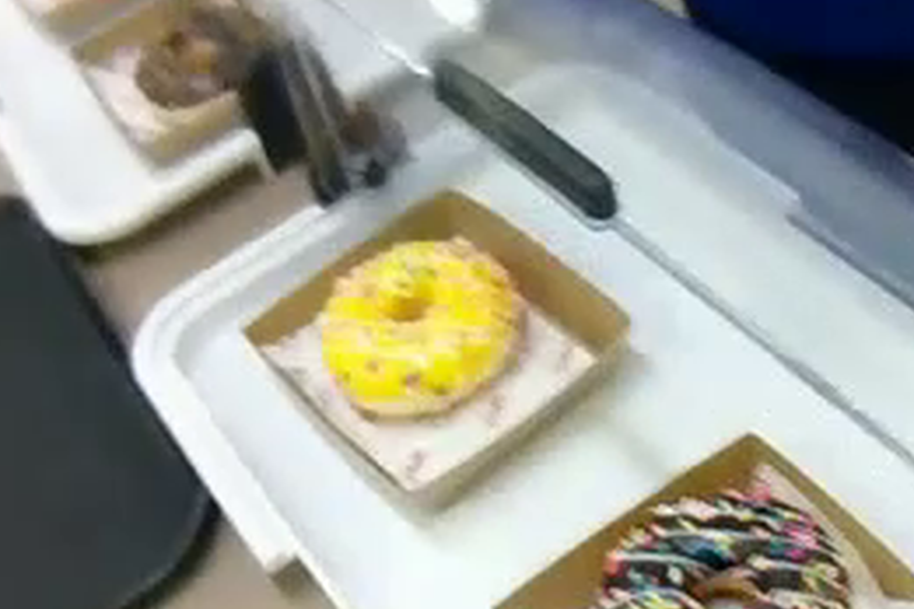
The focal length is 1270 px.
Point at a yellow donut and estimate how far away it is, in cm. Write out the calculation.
Position in the image: (428, 323)
Opposite edges: (330, 372), (509, 283)
Apparent size = sqrt((509 - 330)**2 + (372 - 283)**2) = 200 px
Physical size ~ 9.0 cm
Depth = focal length * physical size / apparent size = 1270 * 9.0 / 200 = 57.1 cm
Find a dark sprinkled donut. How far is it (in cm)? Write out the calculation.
Position in the image: (723, 603)
Opposite edges: (600, 605), (849, 605)
Apparent size = 849 - 600 = 249 px
Physical size ~ 9.0 cm
Depth = focal length * physical size / apparent size = 1270 * 9.0 / 249 = 45.9 cm
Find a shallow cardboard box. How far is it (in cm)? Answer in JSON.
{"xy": [551, 288], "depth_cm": 57.8}
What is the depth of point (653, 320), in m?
0.589
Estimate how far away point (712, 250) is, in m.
0.371
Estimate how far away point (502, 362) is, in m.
0.559
